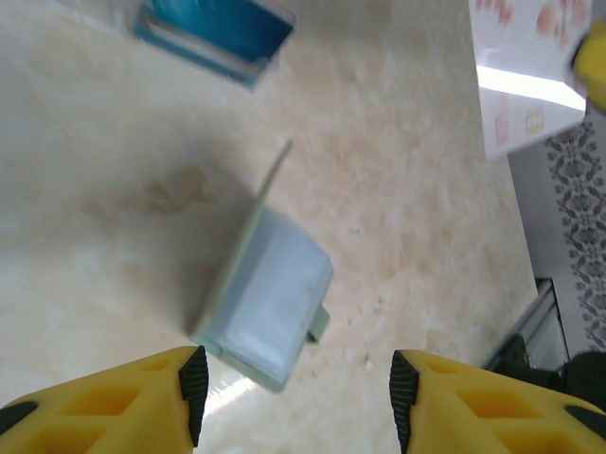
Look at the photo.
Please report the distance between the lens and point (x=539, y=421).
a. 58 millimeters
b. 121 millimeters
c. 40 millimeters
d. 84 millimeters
a.
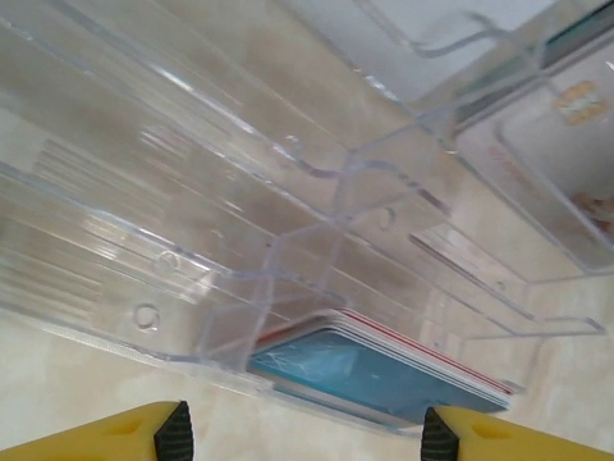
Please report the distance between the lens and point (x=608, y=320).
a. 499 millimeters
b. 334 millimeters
b.
